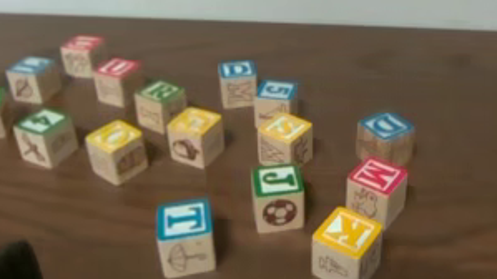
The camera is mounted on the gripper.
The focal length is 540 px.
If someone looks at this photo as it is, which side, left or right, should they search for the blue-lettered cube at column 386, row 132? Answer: Right.
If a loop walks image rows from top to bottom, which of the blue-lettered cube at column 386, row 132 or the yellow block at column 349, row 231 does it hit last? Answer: The yellow block.
